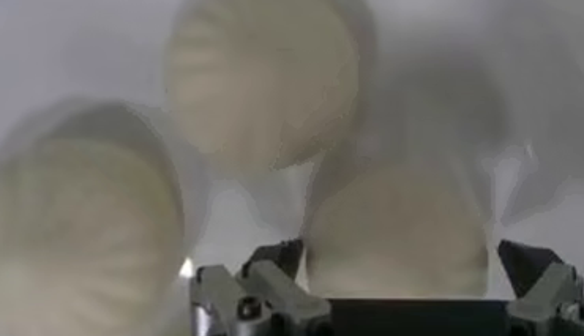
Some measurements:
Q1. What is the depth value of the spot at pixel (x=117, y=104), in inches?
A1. roughly 9.3 in

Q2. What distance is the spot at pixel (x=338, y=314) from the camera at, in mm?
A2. roughly 166 mm

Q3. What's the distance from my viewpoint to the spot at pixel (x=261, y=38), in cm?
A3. roughly 21.4 cm

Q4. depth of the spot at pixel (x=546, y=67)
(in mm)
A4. roughly 224 mm

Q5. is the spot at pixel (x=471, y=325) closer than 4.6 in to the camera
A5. nope

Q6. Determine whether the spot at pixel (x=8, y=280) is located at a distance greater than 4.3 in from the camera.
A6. yep

